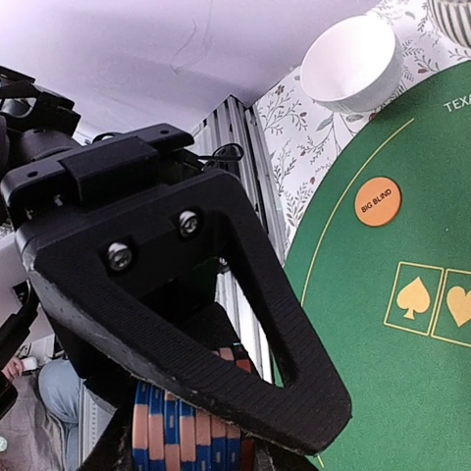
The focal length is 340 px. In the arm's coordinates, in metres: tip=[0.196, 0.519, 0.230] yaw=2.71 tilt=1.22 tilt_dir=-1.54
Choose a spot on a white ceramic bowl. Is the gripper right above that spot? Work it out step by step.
White ceramic bowl: pixel (351, 69)
Going straight down, the gripper lands at: (405, 387)
Offset right in the image ≈ 0.067 m (as if seen from straight overhead; perspective puts the point's pixel left of the landing spot)
Offset up in the image ≈ 0.314 m
Image right, in the arm's axes = (cos(yaw), sin(yaw)) = (cos(2.71), sin(2.71)) = (-0.908, 0.418)
Image up, in the arm's axes = (-sin(yaw), cos(yaw)) = (-0.418, -0.908)
Move = offset right × image right + offset up × image up = 0.067 × (-0.908, 0.418) + 0.314 × (-0.418, -0.908) = (-0.192, -0.257) m
Goal = tip + move = (0.196, 0.519) + (-0.192, -0.257) = (0.004, 0.262) m
Distance to move = √((-0.192)² + (-0.257)²) = 0.321 m
Lined up (within 0.02 m)? 0.321 ≥ 0.02, so no
